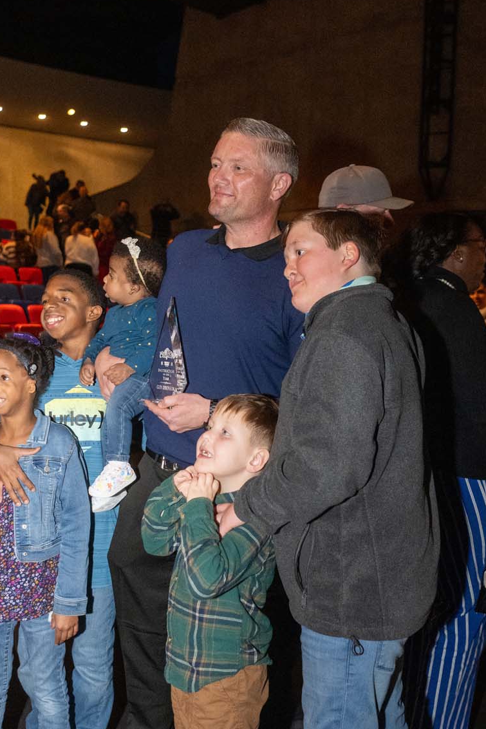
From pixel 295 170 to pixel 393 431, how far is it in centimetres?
80

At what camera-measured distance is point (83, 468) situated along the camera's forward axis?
7.28 ft

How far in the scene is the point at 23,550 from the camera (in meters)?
2.12

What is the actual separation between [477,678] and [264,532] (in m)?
2.16

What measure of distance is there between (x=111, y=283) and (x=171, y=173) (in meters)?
13.9

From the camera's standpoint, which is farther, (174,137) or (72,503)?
(174,137)

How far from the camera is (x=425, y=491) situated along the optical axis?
163cm

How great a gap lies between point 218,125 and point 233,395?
13.7m

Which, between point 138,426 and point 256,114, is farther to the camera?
point 256,114

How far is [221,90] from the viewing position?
14939 millimetres

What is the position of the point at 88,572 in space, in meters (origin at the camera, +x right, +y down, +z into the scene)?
(-0.42, 0.56, 2.27)

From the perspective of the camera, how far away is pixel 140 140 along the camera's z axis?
69.6 feet

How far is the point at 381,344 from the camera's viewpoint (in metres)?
1.50

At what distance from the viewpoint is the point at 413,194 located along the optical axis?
1221cm

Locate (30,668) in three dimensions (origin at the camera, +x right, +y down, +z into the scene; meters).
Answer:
(-0.55, 0.79, 2.15)

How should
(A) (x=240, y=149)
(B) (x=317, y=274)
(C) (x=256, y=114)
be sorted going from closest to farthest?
(B) (x=317, y=274), (A) (x=240, y=149), (C) (x=256, y=114)

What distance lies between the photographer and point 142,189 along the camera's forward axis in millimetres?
16640

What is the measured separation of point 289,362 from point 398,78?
443 inches

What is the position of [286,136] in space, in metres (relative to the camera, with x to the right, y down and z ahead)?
(0.10, -0.51, 2.02)

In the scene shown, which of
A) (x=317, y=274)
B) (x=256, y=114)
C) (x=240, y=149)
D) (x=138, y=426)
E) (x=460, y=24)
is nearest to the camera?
(x=317, y=274)

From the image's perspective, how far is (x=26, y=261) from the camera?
1292 centimetres

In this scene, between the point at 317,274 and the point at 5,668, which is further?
the point at 5,668

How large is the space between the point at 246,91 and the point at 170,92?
198 inches
